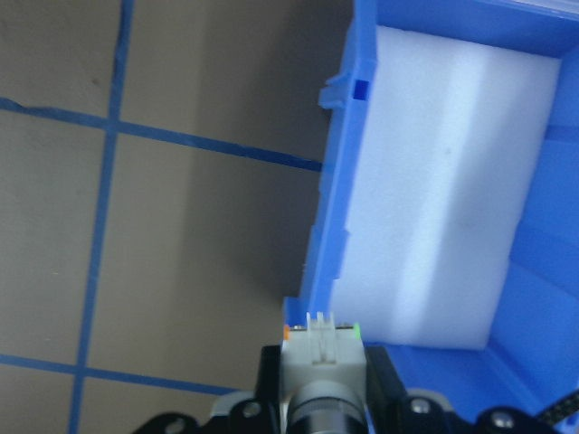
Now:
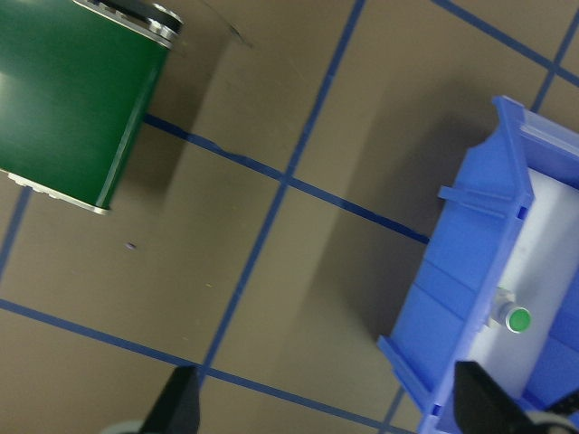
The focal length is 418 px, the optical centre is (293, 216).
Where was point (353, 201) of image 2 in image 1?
[207, 135]
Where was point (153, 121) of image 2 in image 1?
out of view
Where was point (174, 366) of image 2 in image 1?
[45, 372]
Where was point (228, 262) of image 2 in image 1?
[70, 241]
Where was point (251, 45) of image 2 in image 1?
out of view
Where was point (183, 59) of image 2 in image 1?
out of view
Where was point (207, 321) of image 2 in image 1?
[68, 315]
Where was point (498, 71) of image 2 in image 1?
out of view
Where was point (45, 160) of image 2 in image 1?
out of view
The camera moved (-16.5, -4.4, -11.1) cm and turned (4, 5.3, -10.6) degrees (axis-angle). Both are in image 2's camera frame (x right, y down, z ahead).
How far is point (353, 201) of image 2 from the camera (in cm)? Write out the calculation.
Match in image 1: (207, 135)
Lens distortion: small
Corrected for the turn = (207, 135) rotated by (-4, -5.3, 10.6) degrees = (181, 145)
Parallax in x = 181 - 353 = -172 px
Pixels from centre = 181 - 293 = -112 px
Depth = (focal length * move right - pixels from centre * move ahead) / parallax = (418 * (-16.5) - (-112) * (-11.1)) / (-172) = (-6897 - 1243.2) / (-172) = -8140.2 / (-172) = 47.3 cm
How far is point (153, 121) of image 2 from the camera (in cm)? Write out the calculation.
Match in image 1: out of view, so can't triangulate
Estimated depth ≈ 42.8 cm
